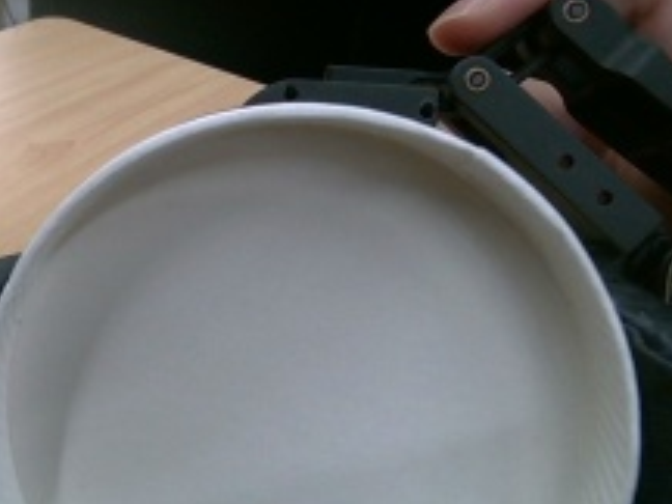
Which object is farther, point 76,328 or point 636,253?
point 636,253

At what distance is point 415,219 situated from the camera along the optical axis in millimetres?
85

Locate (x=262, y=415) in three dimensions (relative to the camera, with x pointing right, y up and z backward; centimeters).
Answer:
(-0.9, -2.0, -8.1)

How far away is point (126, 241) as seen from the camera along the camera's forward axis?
0.078m

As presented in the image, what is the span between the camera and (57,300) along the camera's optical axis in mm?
76

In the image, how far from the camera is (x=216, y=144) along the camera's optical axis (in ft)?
0.253

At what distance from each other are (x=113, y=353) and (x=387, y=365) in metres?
0.033

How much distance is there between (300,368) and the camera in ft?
0.271

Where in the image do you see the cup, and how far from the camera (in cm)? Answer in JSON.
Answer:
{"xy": [297, 381], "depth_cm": 8.2}

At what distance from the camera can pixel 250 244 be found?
0.082m

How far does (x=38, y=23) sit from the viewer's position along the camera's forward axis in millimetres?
577

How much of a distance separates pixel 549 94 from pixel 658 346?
0.249 feet

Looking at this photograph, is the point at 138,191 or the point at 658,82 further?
the point at 658,82

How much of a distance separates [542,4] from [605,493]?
0.099 m

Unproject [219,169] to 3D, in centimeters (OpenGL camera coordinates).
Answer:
(-1.4, 1.0, -7.9)

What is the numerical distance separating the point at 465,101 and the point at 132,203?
0.271 feet

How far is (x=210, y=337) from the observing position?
0.081 metres
